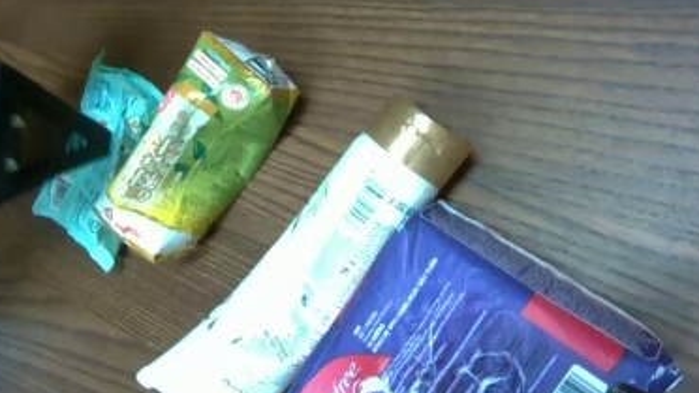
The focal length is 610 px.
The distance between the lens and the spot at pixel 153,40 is 418 mm.
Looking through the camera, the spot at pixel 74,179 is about 395 mm away.
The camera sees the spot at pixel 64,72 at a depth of 449 mm.
